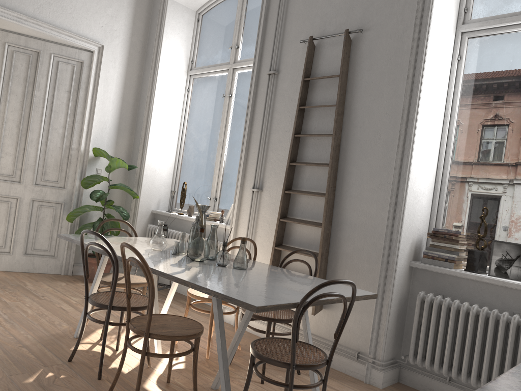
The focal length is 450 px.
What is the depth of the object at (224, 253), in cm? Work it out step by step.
Edge pixels: (224, 228), (218, 265)
True size ≈ 26.0 cm
Size in pixels = √((224 − 218)² + (265 − 228)²) = 37 px
Depth = focal length × true size / size in pixels = 450 × 26.0 / 37 = 316.2 cm
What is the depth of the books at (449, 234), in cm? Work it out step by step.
Edge pixels: (428, 232), (465, 236)
True size ≈ 28.8 cm
Size in pixels = √((465 − 428)² + (236 − 232)²) = 37 px
Depth = focal length × true size / size in pixels = 450 × 28.8 / 37 = 350.3 cm
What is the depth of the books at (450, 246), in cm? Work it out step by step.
Edge pixels: (429, 244), (465, 248)
True size ≈ 28.2 cm
Size in pixels = √((465 − 429)² + (248 − 244)²) = 36 px
Depth = focal length × true size / size in pixels = 450 × 28.2 / 36 = 352.5 cm
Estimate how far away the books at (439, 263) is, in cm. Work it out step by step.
Edge pixels: (420, 260), (462, 267)
True size ≈ 32.1 cm
Size in pixels = √((462 − 420)² + (267 − 260)²) = 43 px
Depth = focal length × true size / size in pixels = 450 × 32.1 / 43 = 335.9 cm
